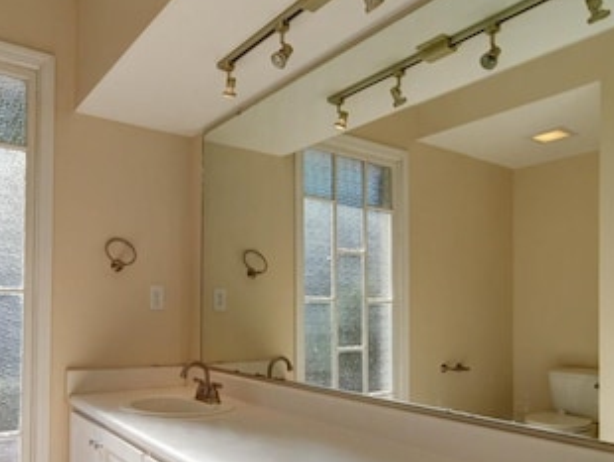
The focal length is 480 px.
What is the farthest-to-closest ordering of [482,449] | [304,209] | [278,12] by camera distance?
[304,209], [278,12], [482,449]

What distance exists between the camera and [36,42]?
2.06 m

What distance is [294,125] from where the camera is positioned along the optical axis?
6.45ft

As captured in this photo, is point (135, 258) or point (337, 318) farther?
point (135, 258)

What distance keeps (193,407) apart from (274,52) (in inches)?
52.7

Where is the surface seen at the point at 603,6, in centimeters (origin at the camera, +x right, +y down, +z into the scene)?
(61, -46, 129)

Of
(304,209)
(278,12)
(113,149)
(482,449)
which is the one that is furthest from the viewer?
(113,149)

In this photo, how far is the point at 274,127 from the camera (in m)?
2.05

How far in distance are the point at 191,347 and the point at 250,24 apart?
1473 millimetres

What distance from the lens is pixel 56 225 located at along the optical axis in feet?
6.45

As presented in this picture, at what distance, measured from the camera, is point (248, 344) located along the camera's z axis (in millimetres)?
2008

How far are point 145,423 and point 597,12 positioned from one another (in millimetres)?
1576

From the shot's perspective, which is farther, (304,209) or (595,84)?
(304,209)

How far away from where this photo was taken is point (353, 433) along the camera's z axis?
4.82ft

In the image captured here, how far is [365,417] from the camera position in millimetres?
1471

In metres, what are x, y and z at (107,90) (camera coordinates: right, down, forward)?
(-0.83, -0.56, 1.96)

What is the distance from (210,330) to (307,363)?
68 cm

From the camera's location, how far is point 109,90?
1961 mm

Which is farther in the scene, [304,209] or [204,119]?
[204,119]

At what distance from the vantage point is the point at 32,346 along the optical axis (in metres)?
1.84

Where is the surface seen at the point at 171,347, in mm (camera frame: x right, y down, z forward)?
(-692, 592, 2268)

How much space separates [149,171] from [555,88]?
168cm

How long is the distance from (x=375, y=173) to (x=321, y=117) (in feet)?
1.06
